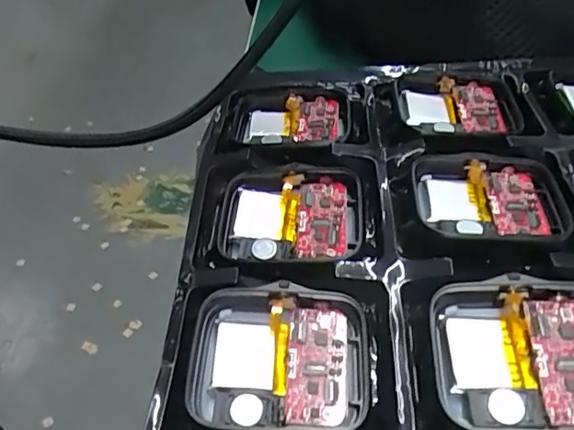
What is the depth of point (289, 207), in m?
0.163
